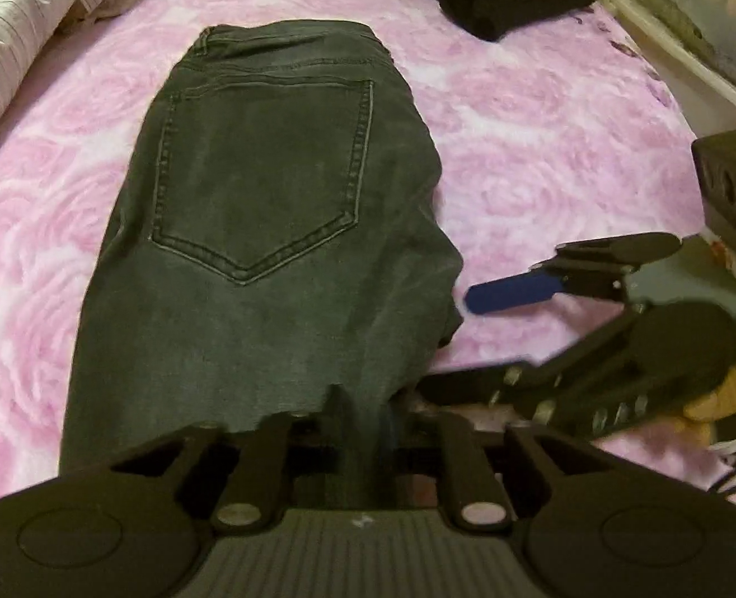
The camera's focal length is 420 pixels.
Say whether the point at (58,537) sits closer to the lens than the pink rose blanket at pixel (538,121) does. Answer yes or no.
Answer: yes
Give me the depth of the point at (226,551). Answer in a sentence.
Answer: Looking through the camera, the point at (226,551) is about 5.1cm away.
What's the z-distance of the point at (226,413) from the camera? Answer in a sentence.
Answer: The photo places the point at (226,413) at a depth of 19.1cm.
